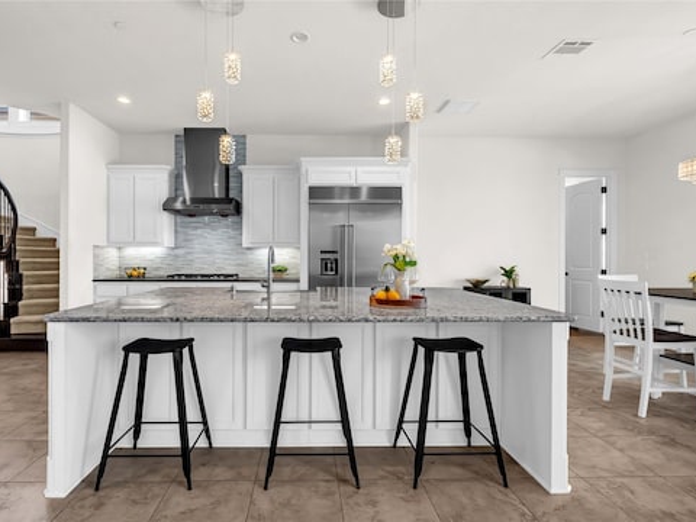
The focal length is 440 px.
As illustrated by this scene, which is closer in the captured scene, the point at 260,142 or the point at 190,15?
the point at 190,15

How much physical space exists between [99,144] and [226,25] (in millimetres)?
3147

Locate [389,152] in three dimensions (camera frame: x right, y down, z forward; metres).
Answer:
(0.28, -0.74, 3.07)

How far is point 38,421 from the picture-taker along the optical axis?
2.98 m

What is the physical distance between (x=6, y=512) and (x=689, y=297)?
440 cm

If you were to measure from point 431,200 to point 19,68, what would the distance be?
493cm

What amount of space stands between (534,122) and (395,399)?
445 cm

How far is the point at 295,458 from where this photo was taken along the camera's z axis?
252 centimetres

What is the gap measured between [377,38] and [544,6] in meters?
1.14

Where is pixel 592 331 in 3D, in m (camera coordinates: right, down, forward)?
(3.56, 1.03, 6.82)

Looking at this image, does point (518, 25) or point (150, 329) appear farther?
point (518, 25)

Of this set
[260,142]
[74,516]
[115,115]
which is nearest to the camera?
[74,516]

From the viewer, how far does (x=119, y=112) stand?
4.97 metres

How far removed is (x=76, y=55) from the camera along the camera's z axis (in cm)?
355

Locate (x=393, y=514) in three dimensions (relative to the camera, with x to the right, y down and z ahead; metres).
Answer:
(0.20, 1.16, 2.04)

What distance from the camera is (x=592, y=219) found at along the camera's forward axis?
6828 millimetres

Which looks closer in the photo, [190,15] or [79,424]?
[79,424]

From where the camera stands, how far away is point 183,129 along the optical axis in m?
5.64

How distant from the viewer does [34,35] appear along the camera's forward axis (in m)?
3.20

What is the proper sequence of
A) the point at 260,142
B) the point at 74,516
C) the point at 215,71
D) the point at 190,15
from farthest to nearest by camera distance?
the point at 260,142, the point at 215,71, the point at 190,15, the point at 74,516

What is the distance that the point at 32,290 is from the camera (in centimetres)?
565

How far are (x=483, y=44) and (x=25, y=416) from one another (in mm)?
4481

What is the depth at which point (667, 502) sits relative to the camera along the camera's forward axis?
226 centimetres
